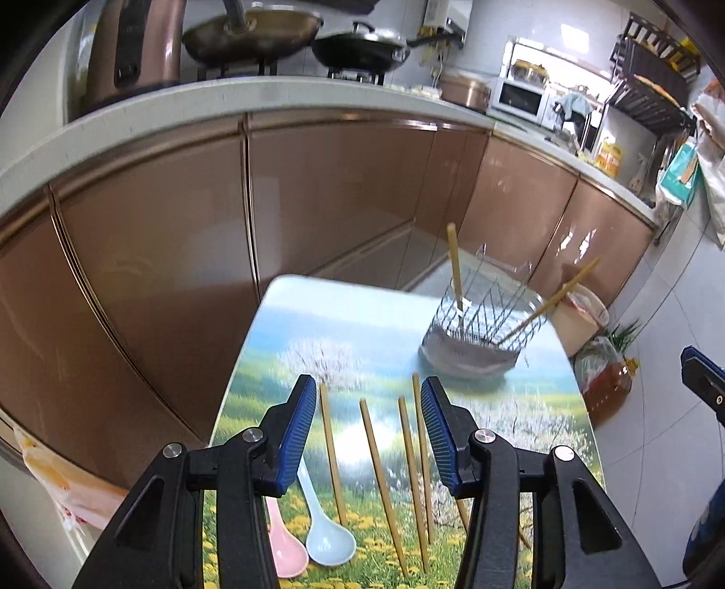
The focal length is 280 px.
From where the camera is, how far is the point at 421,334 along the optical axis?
456 millimetres

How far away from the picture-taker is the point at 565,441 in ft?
1.08

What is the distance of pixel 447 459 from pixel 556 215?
1.31 meters

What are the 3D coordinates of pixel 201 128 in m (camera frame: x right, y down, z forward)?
(-0.198, -0.216, 0.238)

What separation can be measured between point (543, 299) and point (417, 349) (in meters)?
1.15

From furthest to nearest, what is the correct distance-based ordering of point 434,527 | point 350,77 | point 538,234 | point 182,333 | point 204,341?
point 538,234
point 350,77
point 204,341
point 182,333
point 434,527

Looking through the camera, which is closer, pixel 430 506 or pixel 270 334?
pixel 430 506

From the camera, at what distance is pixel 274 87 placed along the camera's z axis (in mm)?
267

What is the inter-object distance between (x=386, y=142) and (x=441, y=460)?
0.61 meters

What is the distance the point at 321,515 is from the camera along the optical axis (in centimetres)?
23.2

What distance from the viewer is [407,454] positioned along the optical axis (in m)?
0.31

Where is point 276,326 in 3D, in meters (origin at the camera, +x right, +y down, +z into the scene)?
(-0.142, 0.027, 0.420)

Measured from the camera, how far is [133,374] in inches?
12.51

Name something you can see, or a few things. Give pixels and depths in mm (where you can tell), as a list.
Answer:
- light blue spoon (329, 539): 208 mm
- pink spoon (286, 544)
- landscape-print table (317, 317): 447 mm
- wire utensil holder (480, 330)

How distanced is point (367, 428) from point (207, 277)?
318mm

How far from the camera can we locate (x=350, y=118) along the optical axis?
41.2cm

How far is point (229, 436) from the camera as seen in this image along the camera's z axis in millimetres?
285

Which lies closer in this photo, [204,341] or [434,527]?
[434,527]
